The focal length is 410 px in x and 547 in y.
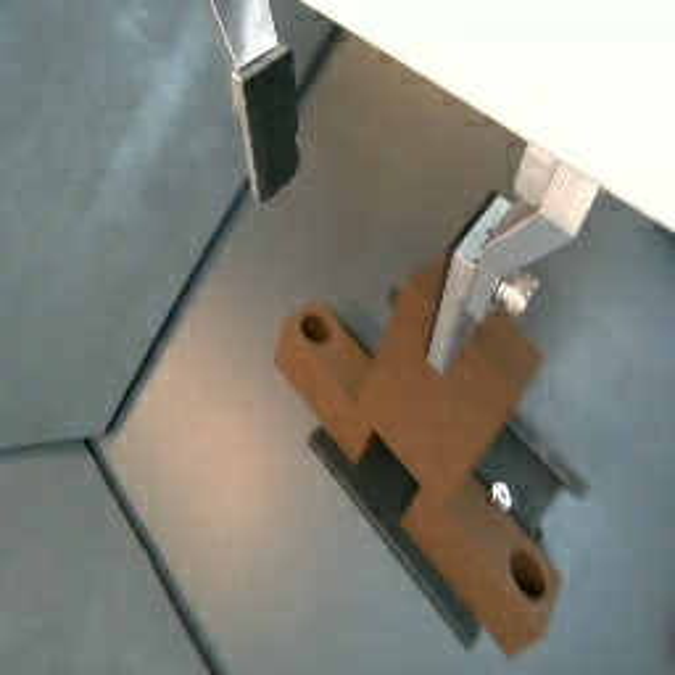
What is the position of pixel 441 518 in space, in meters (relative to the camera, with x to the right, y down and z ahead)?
(0.057, 0.069, 0.209)

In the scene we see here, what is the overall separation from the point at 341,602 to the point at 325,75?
0.285m

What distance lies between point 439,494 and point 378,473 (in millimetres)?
49

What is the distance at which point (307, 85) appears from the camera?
1.041 ft

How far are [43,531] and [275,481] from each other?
0.180 meters

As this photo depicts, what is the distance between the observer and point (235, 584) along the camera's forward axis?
11.56 inches

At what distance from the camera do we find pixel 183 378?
0.327 meters

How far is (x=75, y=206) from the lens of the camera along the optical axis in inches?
11.62

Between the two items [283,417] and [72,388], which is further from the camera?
[72,388]

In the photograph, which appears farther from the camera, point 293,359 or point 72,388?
point 72,388

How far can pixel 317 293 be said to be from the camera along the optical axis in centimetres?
29.7

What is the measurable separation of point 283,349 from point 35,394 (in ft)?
0.694

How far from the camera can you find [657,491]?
220 mm

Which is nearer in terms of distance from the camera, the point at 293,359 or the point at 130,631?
the point at 293,359

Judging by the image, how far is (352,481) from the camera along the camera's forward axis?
23.8 centimetres

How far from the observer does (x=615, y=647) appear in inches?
8.59

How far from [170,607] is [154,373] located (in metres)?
0.135

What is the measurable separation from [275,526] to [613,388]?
22.1 cm

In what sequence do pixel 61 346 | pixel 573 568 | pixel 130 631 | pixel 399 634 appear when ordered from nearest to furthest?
pixel 573 568, pixel 399 634, pixel 130 631, pixel 61 346

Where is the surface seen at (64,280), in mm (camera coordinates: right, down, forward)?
(-198, -31, 304)

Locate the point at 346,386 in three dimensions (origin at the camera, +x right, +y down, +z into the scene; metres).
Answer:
(0.009, 0.021, 0.234)

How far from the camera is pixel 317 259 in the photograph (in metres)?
0.299

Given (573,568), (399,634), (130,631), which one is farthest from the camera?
(130,631)
